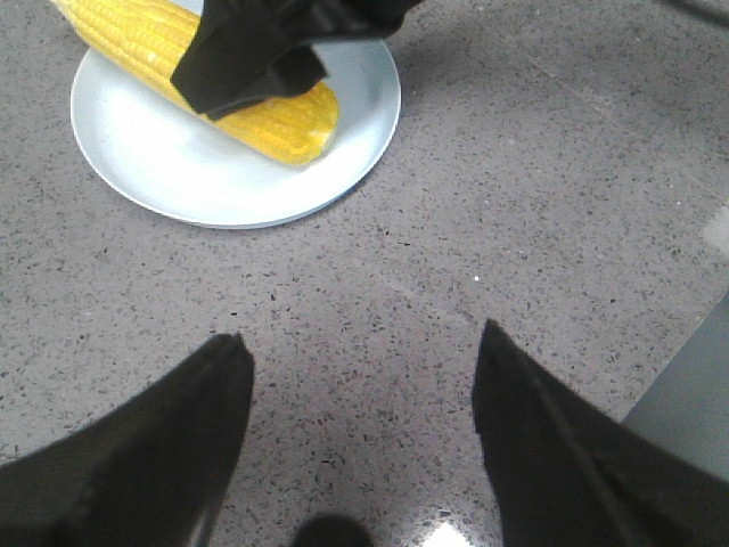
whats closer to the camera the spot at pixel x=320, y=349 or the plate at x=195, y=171 That's the spot at pixel x=320, y=349.
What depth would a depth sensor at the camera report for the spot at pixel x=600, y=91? Its depth is about 0.365 meters.
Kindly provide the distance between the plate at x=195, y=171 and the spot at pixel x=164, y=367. Best guess: 0.111 meters.
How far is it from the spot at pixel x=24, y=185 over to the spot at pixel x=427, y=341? 0.233 meters or so.
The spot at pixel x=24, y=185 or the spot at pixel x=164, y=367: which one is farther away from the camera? The spot at pixel x=24, y=185 is the farther one.
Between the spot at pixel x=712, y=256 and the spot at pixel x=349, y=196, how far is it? roughly 0.203 meters
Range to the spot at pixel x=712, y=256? Its depth is about 0.310 meters.
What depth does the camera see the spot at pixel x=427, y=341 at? The camera is 0.277 meters from the spot at pixel x=427, y=341.
